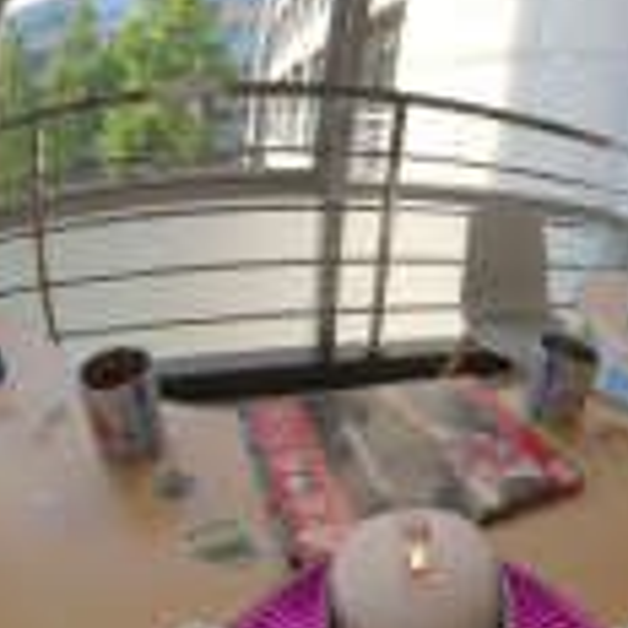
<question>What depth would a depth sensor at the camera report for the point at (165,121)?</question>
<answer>1.51 meters.</answer>
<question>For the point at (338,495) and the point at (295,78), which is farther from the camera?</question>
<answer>The point at (295,78).</answer>
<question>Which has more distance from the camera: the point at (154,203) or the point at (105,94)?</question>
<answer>The point at (154,203).</answer>
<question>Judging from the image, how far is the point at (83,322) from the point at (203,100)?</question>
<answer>0.91 meters.</answer>
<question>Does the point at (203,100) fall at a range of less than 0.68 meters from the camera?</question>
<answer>No.</answer>
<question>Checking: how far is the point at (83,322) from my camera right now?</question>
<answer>1.69 meters.</answer>
